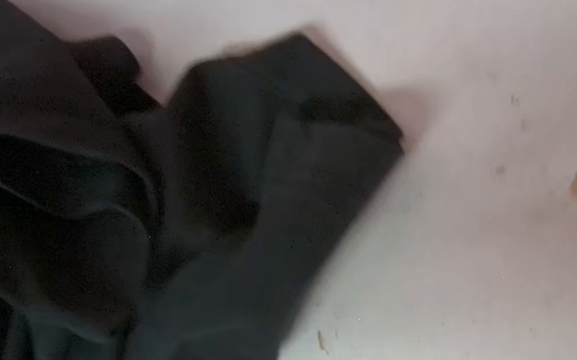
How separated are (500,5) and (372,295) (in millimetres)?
106

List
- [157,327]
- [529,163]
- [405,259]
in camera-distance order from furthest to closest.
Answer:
[157,327]
[405,259]
[529,163]

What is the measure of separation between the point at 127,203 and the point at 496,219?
0.462ft

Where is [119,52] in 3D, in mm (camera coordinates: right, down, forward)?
(-75, -53, 269)

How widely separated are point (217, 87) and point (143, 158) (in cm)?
4.0

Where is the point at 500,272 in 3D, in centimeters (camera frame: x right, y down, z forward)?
(7.1, 2.8, 15.1)

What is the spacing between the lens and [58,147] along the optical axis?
206 mm

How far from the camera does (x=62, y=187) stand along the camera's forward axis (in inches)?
8.61

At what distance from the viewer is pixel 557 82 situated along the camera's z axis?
15.2 centimetres

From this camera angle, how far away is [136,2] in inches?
11.18

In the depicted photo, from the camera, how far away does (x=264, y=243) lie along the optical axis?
0.600ft

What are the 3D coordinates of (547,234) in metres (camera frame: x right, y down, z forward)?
(0.083, 0.016, 0.144)

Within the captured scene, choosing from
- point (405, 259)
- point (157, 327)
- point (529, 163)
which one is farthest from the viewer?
point (157, 327)

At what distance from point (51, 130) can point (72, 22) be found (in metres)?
0.12

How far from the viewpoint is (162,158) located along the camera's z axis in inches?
8.43

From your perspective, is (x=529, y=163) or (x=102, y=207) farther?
(x=102, y=207)

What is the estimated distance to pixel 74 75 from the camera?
0.788ft

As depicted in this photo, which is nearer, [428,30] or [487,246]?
[487,246]

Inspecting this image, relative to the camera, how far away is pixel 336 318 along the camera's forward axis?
0.609 feet

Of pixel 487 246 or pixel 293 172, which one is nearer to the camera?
pixel 487 246

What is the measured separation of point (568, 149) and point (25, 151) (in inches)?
7.94

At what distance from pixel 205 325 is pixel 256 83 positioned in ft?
0.30

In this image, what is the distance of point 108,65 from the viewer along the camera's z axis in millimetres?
266
